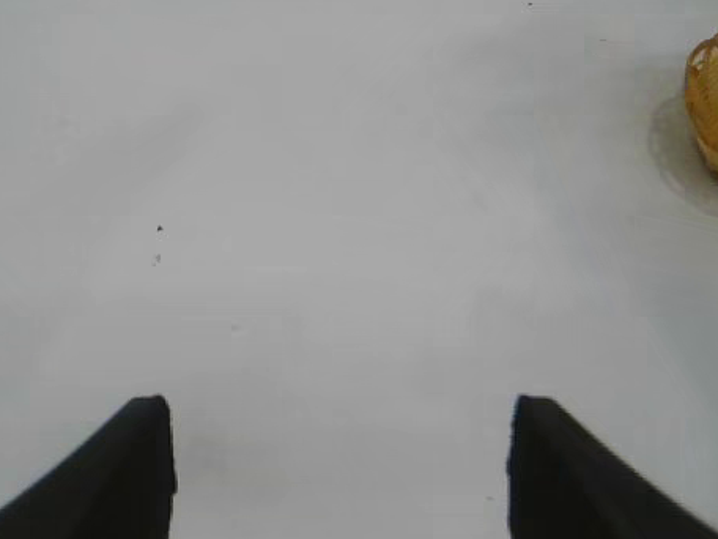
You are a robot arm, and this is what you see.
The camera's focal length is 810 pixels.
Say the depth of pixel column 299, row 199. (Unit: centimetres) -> 44.1 centimetres
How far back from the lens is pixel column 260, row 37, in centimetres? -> 52.2 centimetres
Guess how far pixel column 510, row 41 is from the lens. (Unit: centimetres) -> 52.0 centimetres
